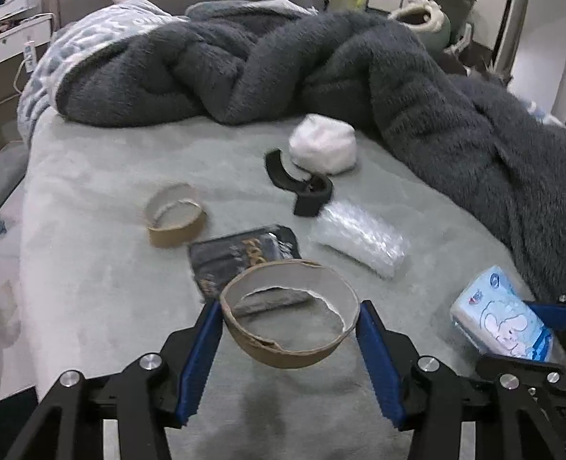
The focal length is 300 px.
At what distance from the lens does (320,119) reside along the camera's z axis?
0.287 meters

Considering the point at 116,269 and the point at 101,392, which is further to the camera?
the point at 116,269

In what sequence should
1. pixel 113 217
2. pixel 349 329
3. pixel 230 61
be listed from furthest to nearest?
1. pixel 230 61
2. pixel 113 217
3. pixel 349 329

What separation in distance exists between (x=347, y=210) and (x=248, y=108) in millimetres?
215

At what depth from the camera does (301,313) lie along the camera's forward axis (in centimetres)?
17.6

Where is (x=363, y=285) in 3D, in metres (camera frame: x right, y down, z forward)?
(0.056, 0.038, 0.196)

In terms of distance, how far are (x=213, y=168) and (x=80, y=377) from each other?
0.243 metres

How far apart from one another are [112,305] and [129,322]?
20mm

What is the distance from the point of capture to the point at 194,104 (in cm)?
36.3

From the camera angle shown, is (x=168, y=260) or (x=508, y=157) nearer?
(x=168, y=260)

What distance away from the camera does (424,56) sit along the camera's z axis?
293 millimetres

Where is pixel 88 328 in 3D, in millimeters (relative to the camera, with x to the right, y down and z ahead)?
(-127, 64, 153)

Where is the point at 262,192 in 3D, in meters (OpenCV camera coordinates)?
(-0.018, -0.033, 0.256)

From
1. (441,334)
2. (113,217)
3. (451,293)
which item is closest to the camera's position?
(441,334)

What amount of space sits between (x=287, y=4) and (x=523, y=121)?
1.711 meters

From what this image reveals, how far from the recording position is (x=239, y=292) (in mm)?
125

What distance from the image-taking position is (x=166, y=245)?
0.202 meters

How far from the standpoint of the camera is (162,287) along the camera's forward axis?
18.0 centimetres

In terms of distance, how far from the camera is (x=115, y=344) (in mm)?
148

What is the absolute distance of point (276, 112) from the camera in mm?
369

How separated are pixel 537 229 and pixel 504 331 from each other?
13.7 centimetres

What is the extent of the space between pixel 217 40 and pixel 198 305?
34.4cm

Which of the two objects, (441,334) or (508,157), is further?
(508,157)
